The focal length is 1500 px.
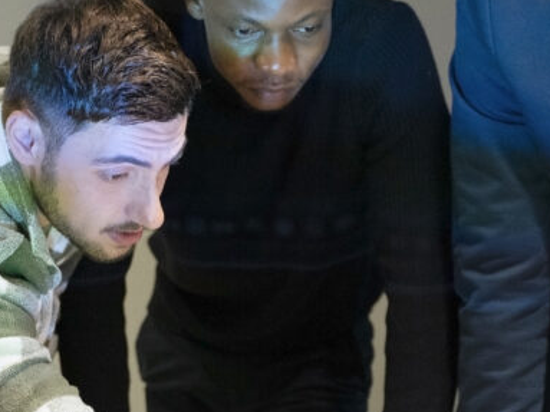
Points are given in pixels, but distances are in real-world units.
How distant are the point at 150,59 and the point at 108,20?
0.07 m

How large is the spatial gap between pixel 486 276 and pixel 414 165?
0.15 m

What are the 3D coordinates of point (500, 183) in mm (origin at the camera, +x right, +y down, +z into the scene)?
(240, -24, 1630)

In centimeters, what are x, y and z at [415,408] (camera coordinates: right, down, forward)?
(16, 23, 167)

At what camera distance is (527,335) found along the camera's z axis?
1640 mm

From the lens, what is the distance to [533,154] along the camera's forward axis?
1.63m

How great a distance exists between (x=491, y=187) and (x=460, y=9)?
19cm

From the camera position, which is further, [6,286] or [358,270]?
[358,270]

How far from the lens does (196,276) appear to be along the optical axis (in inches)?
67.0

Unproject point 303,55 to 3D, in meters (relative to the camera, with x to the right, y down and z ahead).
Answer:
(0.03, -0.16, 1.59)

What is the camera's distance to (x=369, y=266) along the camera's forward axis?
1.71 meters

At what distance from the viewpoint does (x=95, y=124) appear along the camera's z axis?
1.42 meters

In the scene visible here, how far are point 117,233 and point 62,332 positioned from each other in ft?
0.62

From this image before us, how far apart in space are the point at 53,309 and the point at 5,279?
12 cm

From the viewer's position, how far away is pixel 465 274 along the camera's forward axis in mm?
1647

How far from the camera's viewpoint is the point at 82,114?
55.9 inches

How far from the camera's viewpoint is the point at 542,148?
1.62 metres

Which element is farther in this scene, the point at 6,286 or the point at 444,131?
the point at 444,131

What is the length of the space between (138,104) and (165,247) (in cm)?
30

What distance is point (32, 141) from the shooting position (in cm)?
144
